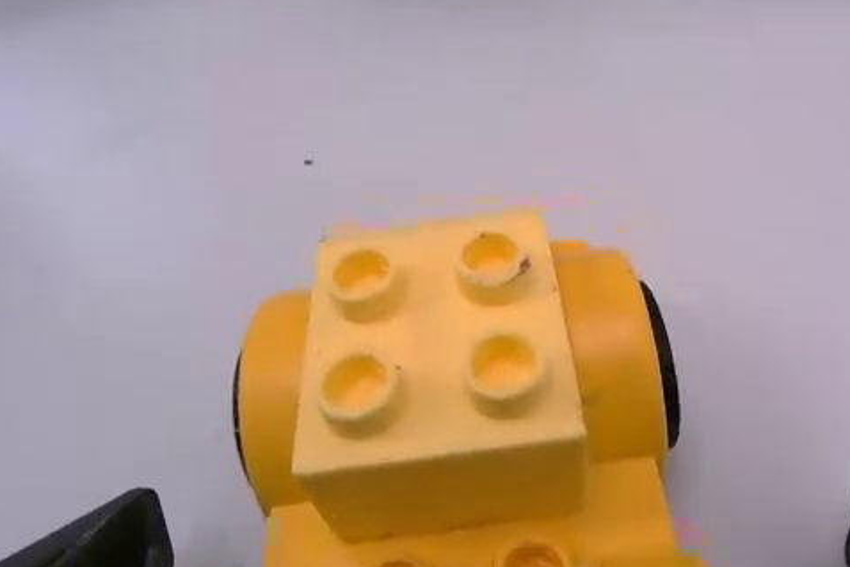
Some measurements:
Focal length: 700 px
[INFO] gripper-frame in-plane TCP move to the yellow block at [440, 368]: 0.01 meters to the left; 0.03 meters up
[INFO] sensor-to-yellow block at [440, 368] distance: 0.08 meters
